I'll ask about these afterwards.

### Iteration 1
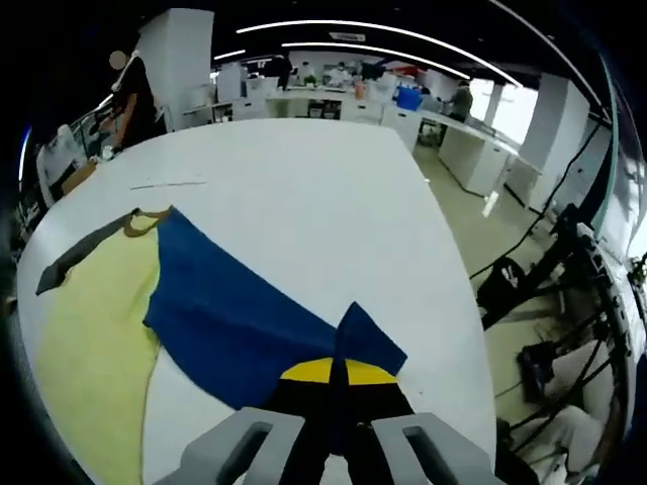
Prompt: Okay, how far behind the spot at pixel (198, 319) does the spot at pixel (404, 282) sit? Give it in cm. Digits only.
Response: 6.5

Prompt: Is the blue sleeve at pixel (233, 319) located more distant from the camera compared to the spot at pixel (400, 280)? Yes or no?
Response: no

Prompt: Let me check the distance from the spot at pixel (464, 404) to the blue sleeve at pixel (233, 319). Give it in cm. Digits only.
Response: 23.3


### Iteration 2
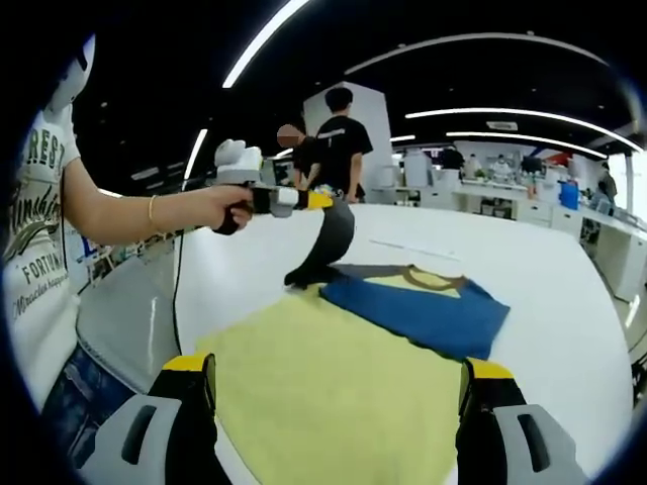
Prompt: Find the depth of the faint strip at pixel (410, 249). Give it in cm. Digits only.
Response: 56.5

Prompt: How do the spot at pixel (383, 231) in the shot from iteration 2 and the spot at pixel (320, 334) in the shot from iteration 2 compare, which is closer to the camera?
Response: spot at pixel (320, 334) in the shot from iteration 2

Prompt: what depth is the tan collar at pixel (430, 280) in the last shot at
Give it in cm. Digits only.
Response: 39.4

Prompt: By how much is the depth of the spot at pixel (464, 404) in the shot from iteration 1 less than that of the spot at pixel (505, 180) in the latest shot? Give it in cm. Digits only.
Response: 355.4

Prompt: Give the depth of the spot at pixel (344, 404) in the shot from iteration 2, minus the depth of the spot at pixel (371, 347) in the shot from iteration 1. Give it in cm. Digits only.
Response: 6.3

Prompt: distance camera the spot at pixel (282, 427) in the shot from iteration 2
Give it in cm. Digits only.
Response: 16.1

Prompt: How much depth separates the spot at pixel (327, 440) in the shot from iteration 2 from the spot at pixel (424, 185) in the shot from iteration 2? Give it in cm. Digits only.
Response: 219.7

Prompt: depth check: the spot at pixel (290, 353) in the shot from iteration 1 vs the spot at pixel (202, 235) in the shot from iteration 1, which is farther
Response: spot at pixel (202, 235) in the shot from iteration 1

